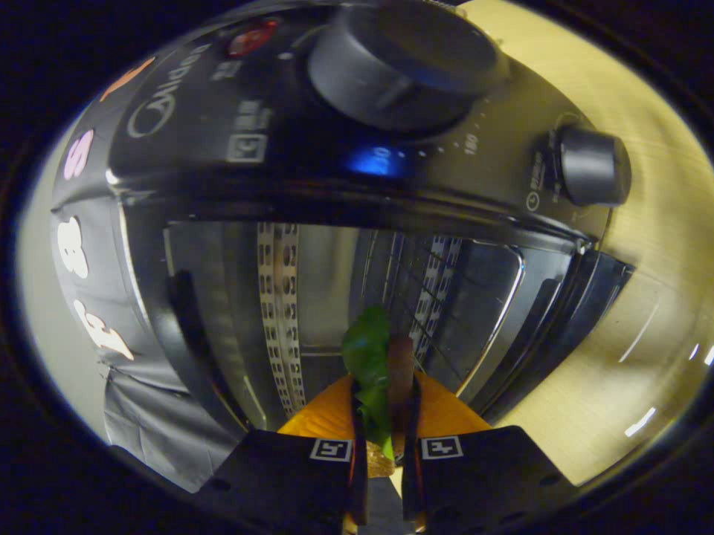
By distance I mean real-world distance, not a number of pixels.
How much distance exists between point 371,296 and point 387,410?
0.532 feet

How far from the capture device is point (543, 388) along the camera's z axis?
106 millimetres

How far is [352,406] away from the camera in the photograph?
9.5cm

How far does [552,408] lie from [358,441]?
0.445 ft

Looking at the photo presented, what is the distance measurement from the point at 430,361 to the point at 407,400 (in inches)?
4.39

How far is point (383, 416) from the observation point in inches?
3.55

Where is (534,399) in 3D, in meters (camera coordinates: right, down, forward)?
(0.119, 0.105, 0.110)

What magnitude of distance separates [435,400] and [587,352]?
0.319ft

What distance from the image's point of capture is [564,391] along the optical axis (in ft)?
0.298

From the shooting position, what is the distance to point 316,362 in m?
0.254

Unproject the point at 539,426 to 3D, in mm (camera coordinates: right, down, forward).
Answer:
(124, 130, 97)

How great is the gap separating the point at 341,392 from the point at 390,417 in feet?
0.099

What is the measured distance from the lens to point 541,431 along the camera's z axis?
0.093 metres

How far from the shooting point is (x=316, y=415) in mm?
88

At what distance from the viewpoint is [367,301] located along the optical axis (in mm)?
253

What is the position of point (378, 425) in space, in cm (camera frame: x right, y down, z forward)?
(0.7, 8.1, 8.8)

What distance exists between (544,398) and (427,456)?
12.2cm

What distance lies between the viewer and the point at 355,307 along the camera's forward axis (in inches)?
10.11
